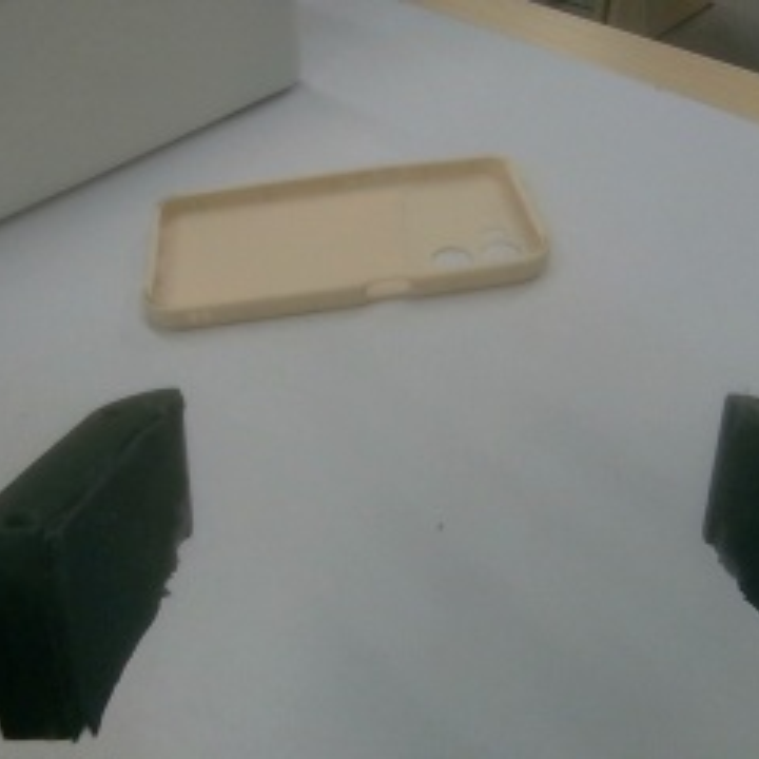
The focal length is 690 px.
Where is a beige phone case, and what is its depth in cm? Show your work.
Position in the image: (343, 241)
Endpoints: (149, 267), (534, 214)
Span in pixels = sqrt((534 - 149)^2 + (267 - 214)^2) = 389 px
Real span ≈ 16.8 cm
Depth = focal length * real span / span in pixels = 690 * 16.8 / 389 = 29.8 cm
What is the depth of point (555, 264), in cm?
28.4
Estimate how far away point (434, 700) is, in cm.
18.0
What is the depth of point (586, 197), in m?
0.310
